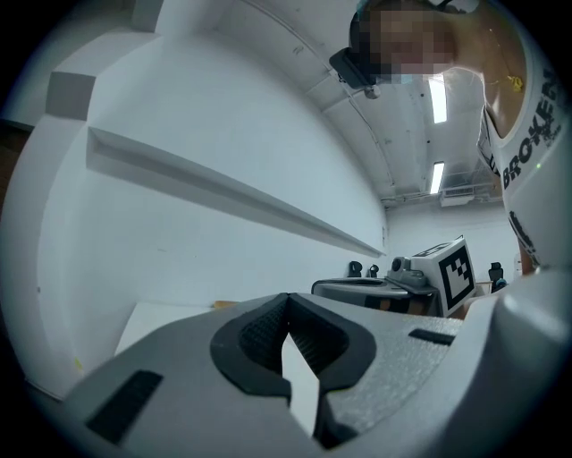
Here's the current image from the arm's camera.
What distance separates point (182, 237) from the camera in inches? Number only.
25.1

Range to the ledge near (224, 192) in inches? Number only.
32.7

Tell me how far into the scene point (365, 200) sits, measured from the camera. (in inches) Number only.
97.0

ok so point (197, 150) and point (361, 182), which one is further away from the camera in this shot
point (361, 182)

Which one is more in the foreground, point (372, 270) or point (325, 192)?
point (325, 192)

